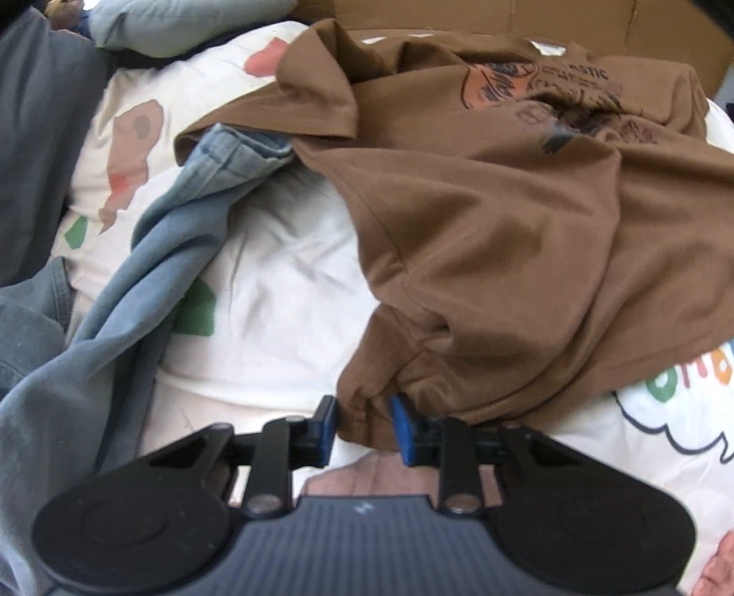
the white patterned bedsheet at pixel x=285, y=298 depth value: 197 mm
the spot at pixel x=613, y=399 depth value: 146 mm
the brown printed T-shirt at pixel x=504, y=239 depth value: 150 mm
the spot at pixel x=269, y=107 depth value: 209 mm
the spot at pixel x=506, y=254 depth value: 150 mm
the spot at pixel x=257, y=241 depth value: 211 mm
